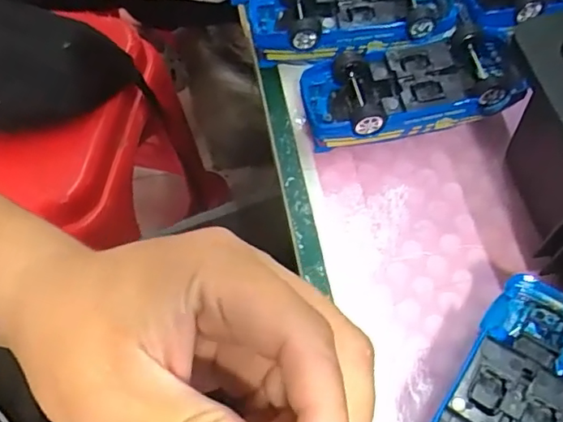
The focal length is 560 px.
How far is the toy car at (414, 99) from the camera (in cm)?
35.2
